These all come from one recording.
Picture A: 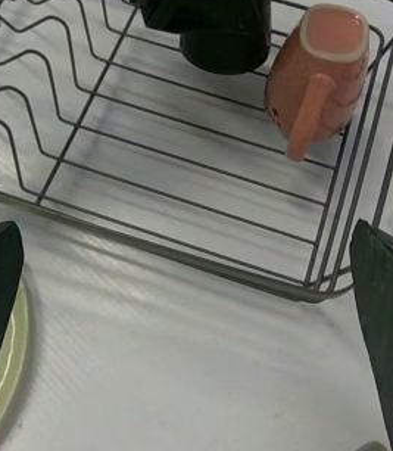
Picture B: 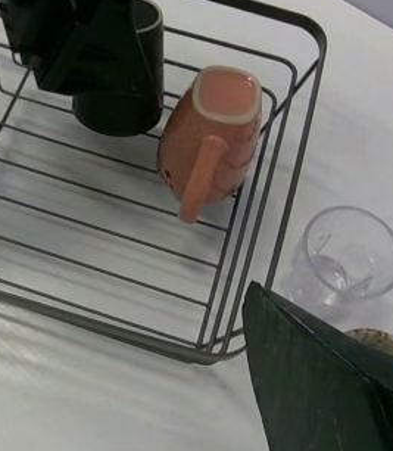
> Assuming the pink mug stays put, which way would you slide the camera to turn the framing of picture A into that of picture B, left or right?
Right
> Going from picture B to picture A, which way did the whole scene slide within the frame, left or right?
Right
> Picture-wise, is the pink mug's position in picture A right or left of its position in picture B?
Right
